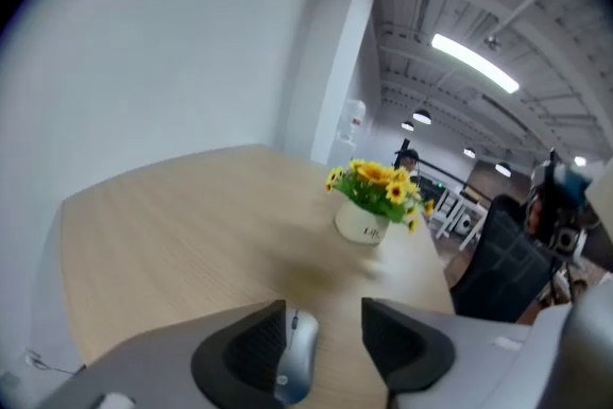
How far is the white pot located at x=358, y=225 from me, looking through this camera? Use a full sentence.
In camera coordinates, the white pot located at x=358, y=225 has a depth of 33.5 centimeters.

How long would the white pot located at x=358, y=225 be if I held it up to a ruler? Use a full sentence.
The longest side of the white pot located at x=358, y=225 is approximately 11.8 centimeters.

